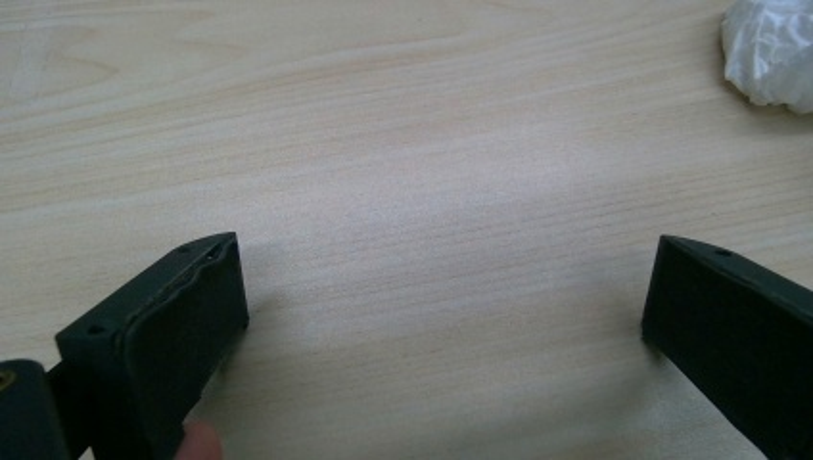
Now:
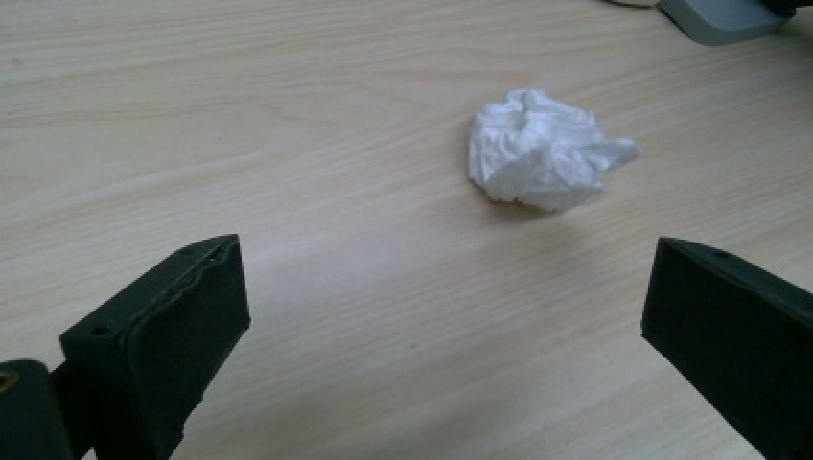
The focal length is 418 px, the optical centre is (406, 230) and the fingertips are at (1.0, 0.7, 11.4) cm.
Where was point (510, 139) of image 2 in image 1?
[807, 22]
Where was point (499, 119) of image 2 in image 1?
[785, 0]
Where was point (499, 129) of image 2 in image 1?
[787, 12]
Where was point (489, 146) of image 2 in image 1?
[770, 34]
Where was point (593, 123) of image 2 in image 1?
out of view
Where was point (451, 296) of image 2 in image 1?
[705, 208]
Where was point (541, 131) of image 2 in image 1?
out of view
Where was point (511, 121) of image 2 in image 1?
[804, 1]
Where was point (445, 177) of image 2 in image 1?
[687, 77]
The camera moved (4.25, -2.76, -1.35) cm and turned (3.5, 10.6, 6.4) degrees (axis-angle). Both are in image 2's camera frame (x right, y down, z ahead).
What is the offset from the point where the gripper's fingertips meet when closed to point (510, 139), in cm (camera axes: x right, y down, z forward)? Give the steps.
Same point in image 1: (807, 22)
Lens distortion: small
With the camera's turn undone = (807, 22) rotated by (-3.5, -10.6, -6.4) degrees = (653, 45)
Disparity in x = 653 - 510 = 143 px
Pixels from centre = 653 - 406 = 247 px
Depth = (focal length * move right - pixels from centre * move ahead) / disparity = (418 * 4.25 - 247 * (-1.35)) / 143 = (1776.5 - (-333.45)) / 143 = 2109.95 / 143 = 14.8 cm
Right of the camera = (x - centre x) * depth / focal length = (510 - 406) * 14.8 / 418 = 3.7 cm
Down from the camera = (y - centre y) * depth / focal length = (139 - 230) * 14.8 / 418 = -3.2 cm
From the fingertips = (right, down, depth) - fingertips = (3.7, -3.2, 14.8) - (1.0, 0.7, 11.4) = (2.7, -3.9, 3.4) cm
Between the fingers? no
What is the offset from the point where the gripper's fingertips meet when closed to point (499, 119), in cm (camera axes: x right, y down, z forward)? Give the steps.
Same point in image 1: (785, 0)
Lens distortion: small
With the camera's turn undone = (785, 0) rotated by (-3.5, -10.6, -6.4) degrees = (634, 28)
Disparity in x = 634 - 499 = 135 px
Pixels from centre = 634 - 406 = 228 px
Depth = (focal length * move right - pixels from centre * move ahead) / disparity = (418 * 4.25 - 228 * (-1.35)) / 135 = (1776.5 - (-307.8)) / 135 = 2084.3 / 135 = 15.4 cm
Right of the camera = (x - centre x) * depth / focal length = (499 - 406) * 15.4 / 418 = 3.4 cm
Down from the camera = (y - centre y) * depth / focal length = (119 - 230) * 15.4 / 418 = -4.1 cm
From the fingertips = (right, down, depth) - fingertips = (3.4, -4.1, 15.4) - (1.0, 0.7, 11.4) = (2.4, -4.8, 4.0) cm
Between the fingers? no
